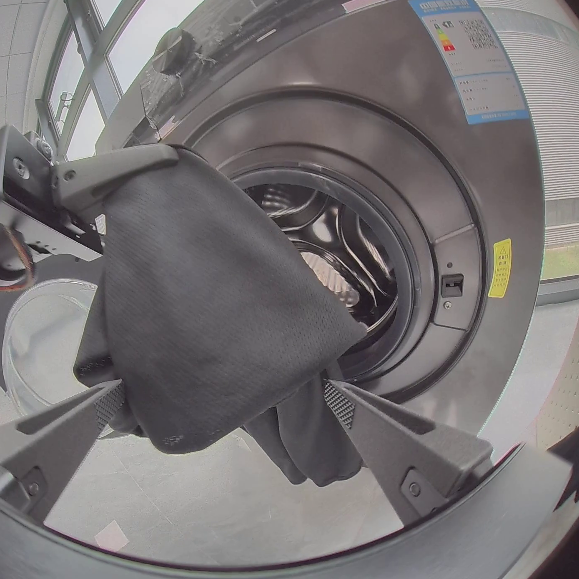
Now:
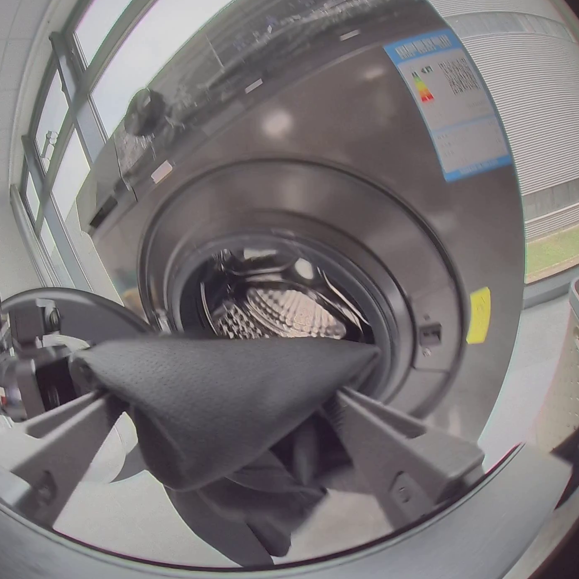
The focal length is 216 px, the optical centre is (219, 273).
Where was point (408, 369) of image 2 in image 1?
[427, 323]
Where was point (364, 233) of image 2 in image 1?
[389, 169]
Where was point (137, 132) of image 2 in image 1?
[165, 70]
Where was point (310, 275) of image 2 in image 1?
[327, 238]
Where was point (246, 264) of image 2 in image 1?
hidden
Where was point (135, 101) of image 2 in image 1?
[164, 40]
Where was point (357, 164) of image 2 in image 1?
[383, 99]
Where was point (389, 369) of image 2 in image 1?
[408, 320]
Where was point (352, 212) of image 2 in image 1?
[378, 146]
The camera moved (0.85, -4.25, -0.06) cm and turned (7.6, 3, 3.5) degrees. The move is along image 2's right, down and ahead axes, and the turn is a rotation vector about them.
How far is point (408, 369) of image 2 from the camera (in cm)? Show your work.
In image 1: (427, 323)
Lens distortion: too large to triangulate
Estimated depth ≈ 17.3 cm
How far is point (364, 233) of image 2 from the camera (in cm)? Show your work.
In image 1: (389, 169)
Lens distortion: too large to triangulate
Estimated depth ≈ 16.0 cm
